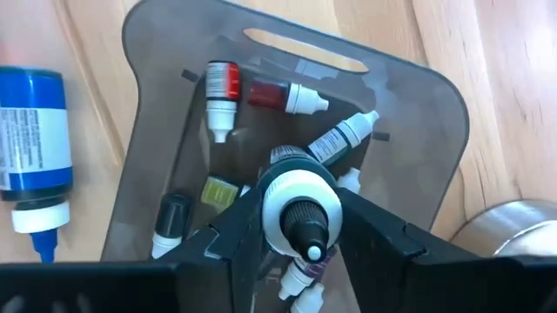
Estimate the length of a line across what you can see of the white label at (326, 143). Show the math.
Real size ≈ 1.3 cm
Edges: (322, 136), (334, 155)
Size in the image = √((334 - 322)² + (155 - 136)²) = 22 px
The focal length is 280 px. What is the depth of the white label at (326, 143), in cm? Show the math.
Depth = focal length × real size / size in the image = 280 × 1.3 / 22 = 16.5 cm
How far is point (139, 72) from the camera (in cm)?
18.3
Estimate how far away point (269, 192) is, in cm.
9.6
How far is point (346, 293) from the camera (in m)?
0.203
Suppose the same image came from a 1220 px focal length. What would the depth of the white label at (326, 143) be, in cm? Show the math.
Depth = focal length × real size / size in the image = 1220 × 1.3 / 22 = 72.1 cm
